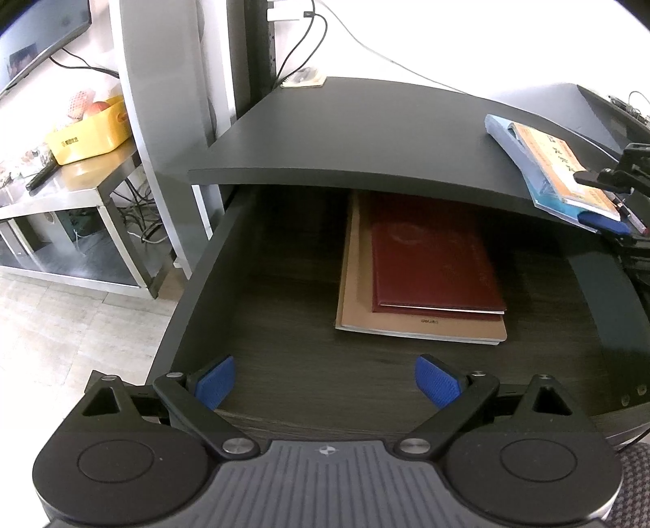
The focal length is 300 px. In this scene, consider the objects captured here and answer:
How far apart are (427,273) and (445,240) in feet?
0.223

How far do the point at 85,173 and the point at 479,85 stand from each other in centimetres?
96.3

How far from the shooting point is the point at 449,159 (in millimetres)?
288

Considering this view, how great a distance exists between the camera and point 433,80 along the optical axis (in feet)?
1.734

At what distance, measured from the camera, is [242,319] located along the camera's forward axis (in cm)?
32.2

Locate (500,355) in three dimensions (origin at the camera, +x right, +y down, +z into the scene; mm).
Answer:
(191, 76, 291)

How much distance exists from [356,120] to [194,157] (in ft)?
1.206

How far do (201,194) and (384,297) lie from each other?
0.742ft

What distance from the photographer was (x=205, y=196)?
0.996 ft

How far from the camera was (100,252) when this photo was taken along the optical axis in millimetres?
805

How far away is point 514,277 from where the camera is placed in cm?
36.4

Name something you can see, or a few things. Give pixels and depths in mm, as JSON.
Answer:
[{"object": "drawer", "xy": [284, 325], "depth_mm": 318}, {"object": "tan notebook", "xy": [406, 325], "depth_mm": 301}, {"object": "dark red book", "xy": [435, 256], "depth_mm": 347}]

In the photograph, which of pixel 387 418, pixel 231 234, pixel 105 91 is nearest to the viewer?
pixel 387 418

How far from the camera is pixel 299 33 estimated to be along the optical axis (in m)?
0.481

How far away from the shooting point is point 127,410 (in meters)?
0.065

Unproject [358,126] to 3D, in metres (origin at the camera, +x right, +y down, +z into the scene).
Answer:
(0.038, -0.200, 0.341)

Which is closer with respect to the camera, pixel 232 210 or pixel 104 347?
pixel 232 210

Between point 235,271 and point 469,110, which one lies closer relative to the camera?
point 235,271
